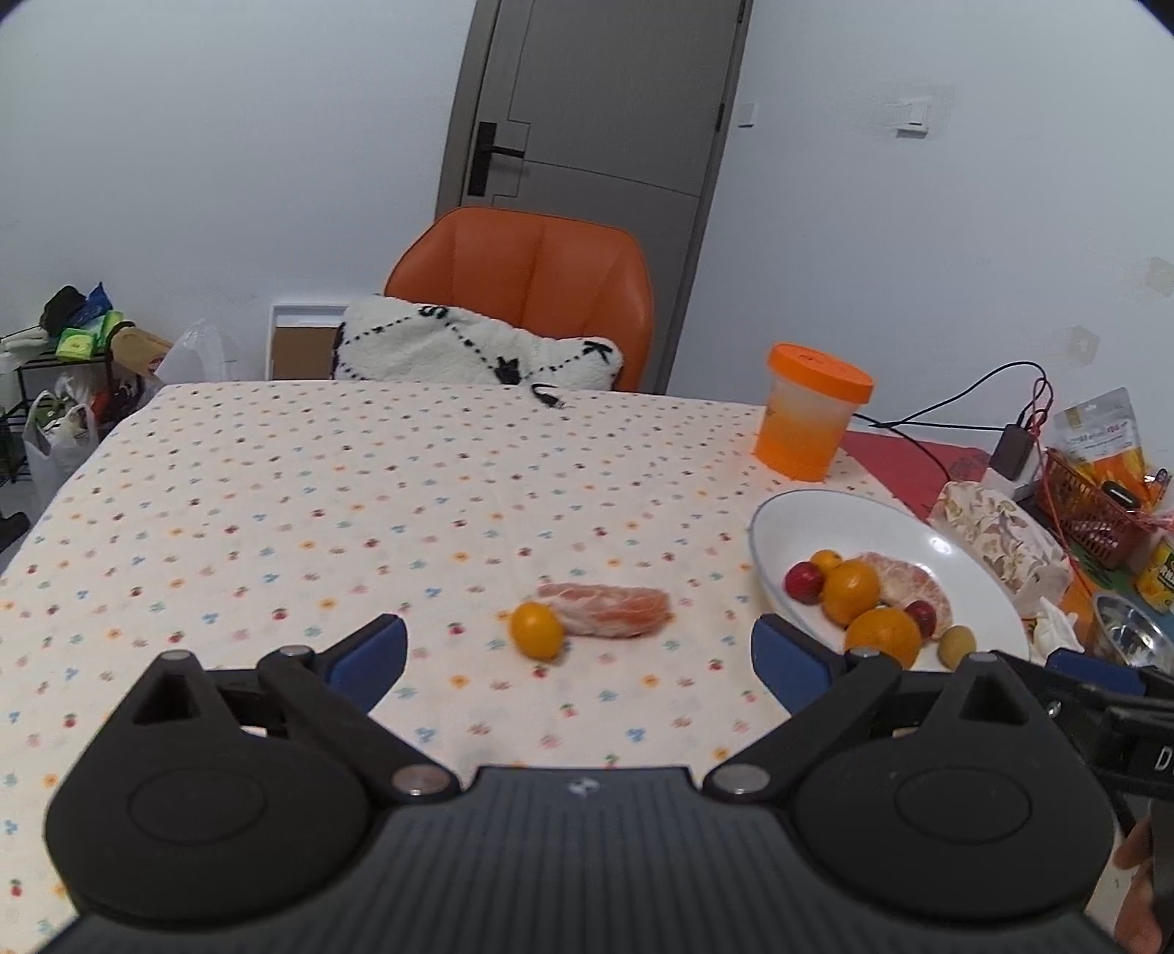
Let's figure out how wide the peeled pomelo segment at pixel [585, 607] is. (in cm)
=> Close to 2.5 cm.
